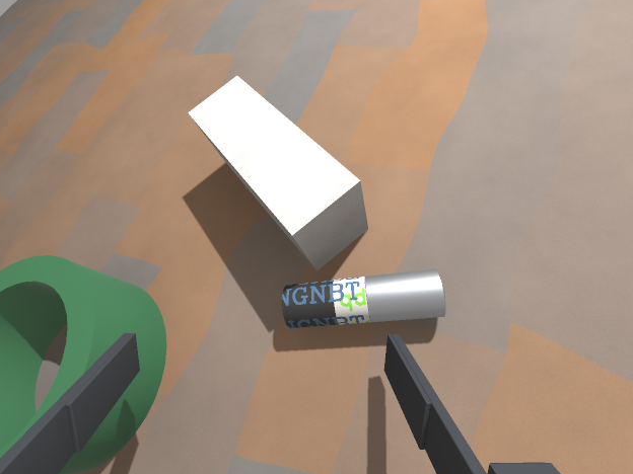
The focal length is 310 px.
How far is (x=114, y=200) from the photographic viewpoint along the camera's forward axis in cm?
22.6

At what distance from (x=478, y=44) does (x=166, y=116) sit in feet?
0.786

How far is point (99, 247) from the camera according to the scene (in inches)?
8.22

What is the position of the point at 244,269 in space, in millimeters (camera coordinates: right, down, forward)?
(-42, 19, 176)

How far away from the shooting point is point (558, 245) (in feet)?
0.478

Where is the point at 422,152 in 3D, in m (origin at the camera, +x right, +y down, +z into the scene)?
(0.061, -0.049, 0.183)

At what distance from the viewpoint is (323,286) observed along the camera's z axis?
0.463ft

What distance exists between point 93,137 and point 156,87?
73 mm

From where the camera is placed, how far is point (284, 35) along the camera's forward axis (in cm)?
26.3

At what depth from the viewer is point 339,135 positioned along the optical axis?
20.2cm

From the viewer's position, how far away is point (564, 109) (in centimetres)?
17.4

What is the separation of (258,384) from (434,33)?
0.833ft

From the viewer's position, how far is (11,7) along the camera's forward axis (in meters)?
0.472

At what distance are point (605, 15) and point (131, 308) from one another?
32.1 centimetres
